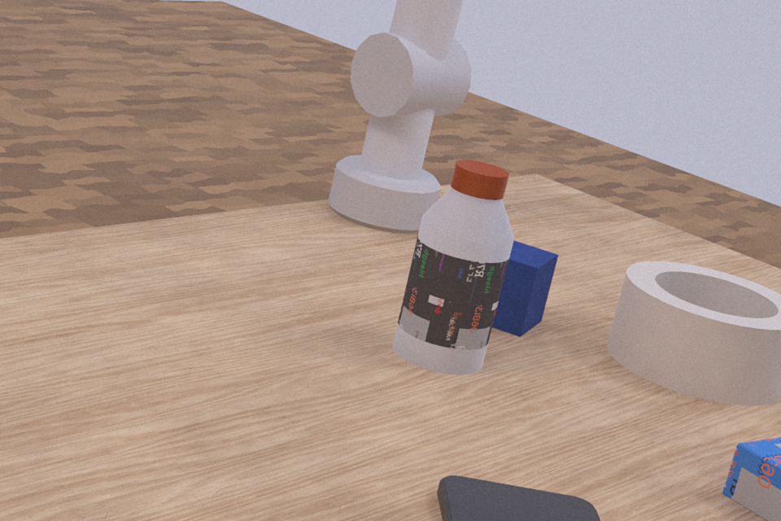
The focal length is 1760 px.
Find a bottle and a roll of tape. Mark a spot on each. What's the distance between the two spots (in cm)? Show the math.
Bottle: at (456, 273), depth ≈ 95.2 cm
Roll of tape: at (699, 335), depth ≈ 101.4 cm
Gap across the image ≈ 14.6 cm
Depth gap = 101.4 - 95.2 = 6.2 cm
Straight-line distance = sqrt(gap across the image^2 + depth gap^2) = sqrt(14.6^2 + 6.2^2) = 15.9 cm
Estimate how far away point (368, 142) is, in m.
1.215
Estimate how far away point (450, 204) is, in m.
0.955
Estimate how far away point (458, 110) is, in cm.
615.1
